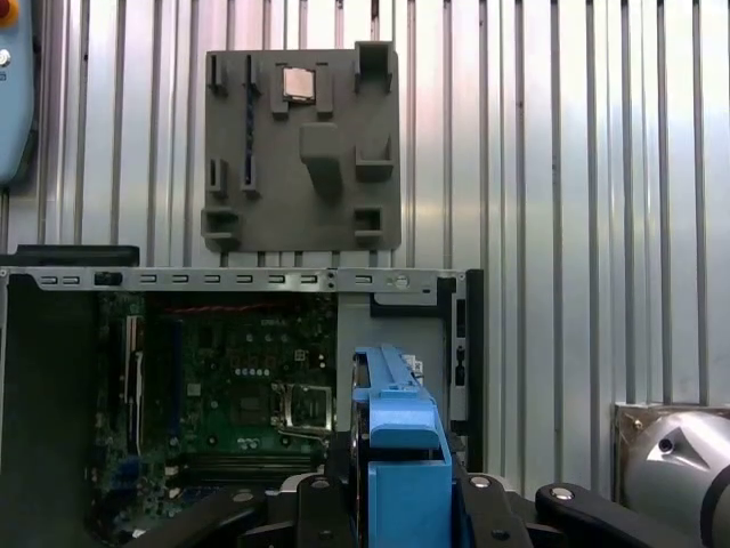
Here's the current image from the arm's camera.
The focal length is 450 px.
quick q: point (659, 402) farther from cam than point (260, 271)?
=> Yes
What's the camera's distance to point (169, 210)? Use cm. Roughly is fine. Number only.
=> 49
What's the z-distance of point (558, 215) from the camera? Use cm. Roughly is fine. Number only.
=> 49
